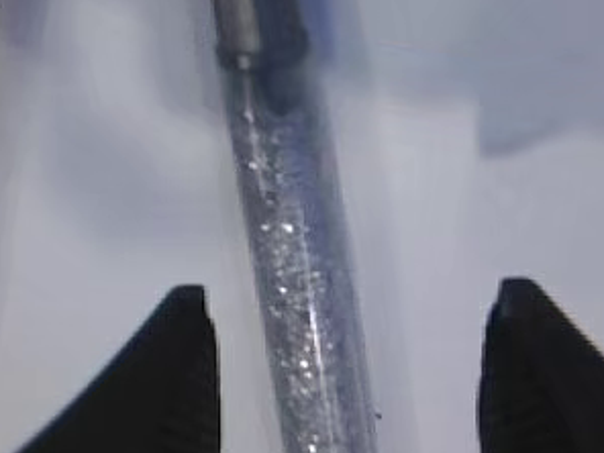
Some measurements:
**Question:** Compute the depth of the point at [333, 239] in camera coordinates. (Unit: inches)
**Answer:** Estimated at 6.4 in.

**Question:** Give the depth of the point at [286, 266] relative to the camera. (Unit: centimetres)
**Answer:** Its depth is about 16.1 cm.

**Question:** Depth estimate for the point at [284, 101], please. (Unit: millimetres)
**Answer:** 147 mm, roughly.

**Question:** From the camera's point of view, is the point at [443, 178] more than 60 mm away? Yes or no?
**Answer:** yes

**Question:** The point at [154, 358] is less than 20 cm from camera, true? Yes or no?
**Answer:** yes

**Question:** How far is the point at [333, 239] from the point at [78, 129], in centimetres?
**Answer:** Straight line: 4.5 cm.

